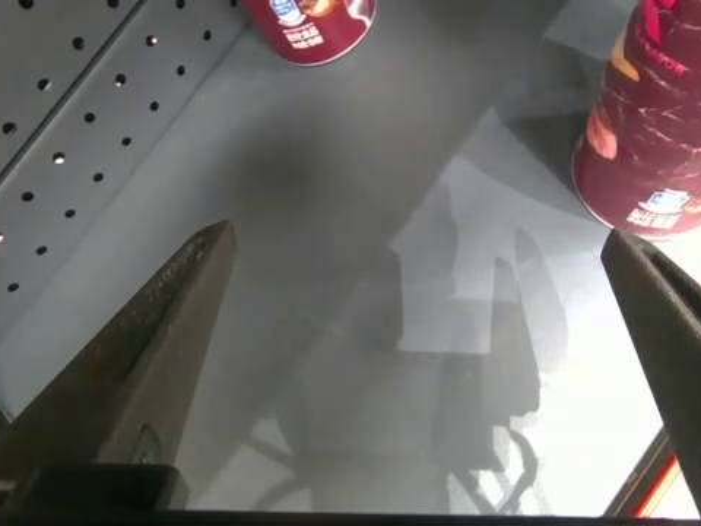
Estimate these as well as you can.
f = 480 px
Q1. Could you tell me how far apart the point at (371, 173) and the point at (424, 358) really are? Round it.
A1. Approximately 9 centimetres.

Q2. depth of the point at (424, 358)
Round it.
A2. Approximately 21 centimetres.

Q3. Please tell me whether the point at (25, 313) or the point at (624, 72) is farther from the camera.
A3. The point at (25, 313).

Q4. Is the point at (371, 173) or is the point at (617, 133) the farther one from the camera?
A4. The more distant is the point at (371, 173).

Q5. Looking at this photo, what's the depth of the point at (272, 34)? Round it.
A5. 25 centimetres.

